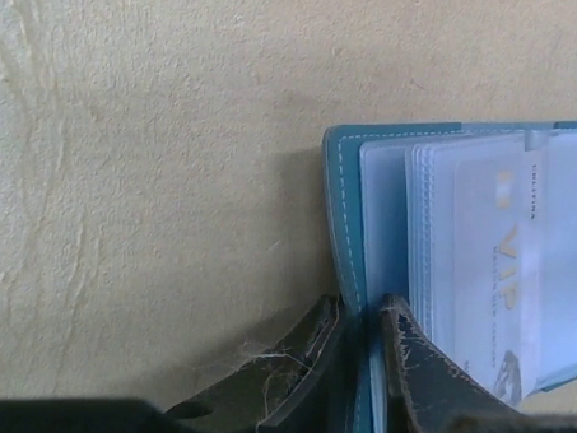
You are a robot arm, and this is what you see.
range to point (364, 157): 140 mm
point (246, 168) observed depth: 148 mm
estimated depth of point (103, 145): 135 mm
depth of point (130, 378): 145 mm
distance from camera to point (136, 186): 139 mm
point (246, 168) distance from point (303, 68): 31 mm
